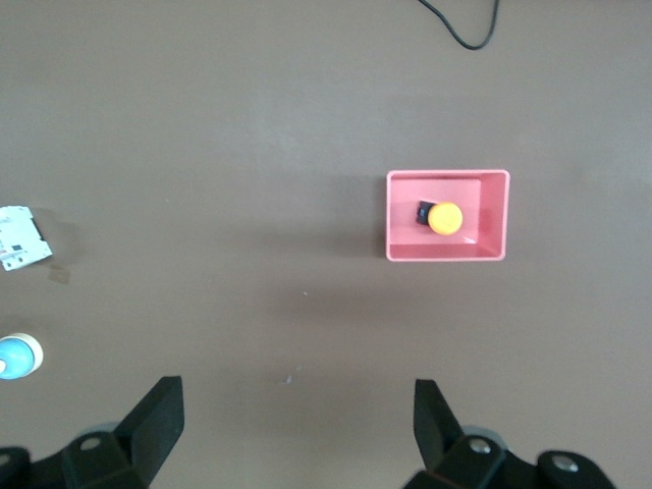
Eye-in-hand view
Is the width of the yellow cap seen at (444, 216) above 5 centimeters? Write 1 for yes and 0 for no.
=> 0
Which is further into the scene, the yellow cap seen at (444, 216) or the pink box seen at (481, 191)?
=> That's the pink box.
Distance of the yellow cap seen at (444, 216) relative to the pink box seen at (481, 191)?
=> 11.0 centimeters
